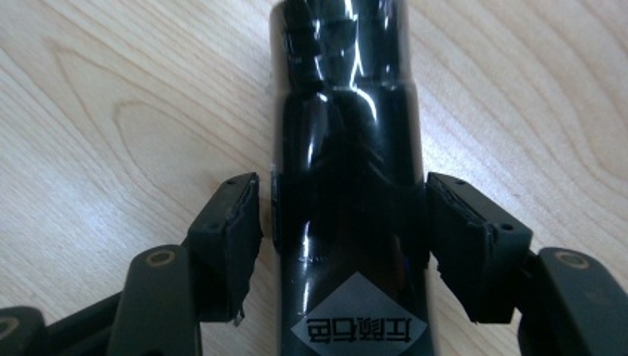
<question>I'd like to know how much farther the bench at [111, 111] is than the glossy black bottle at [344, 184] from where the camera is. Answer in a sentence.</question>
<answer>I'd say 0.038 meters.</answer>
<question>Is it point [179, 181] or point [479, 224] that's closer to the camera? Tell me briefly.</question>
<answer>Closer: point [479, 224]</answer>
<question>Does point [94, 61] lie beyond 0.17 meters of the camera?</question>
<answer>no</answer>
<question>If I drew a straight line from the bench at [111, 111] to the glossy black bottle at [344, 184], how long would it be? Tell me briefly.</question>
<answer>0.089 meters or so.</answer>
